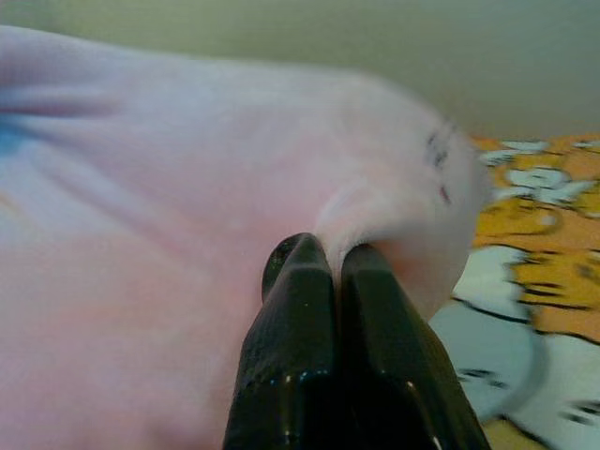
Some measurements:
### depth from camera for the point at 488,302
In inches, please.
15.0 inches.

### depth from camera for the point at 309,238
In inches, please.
3.5 inches.

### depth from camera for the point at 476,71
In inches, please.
36.6 inches.

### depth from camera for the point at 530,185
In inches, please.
26.4 inches.

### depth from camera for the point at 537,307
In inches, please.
14.3 inches.

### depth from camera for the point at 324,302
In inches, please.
2.5 inches.

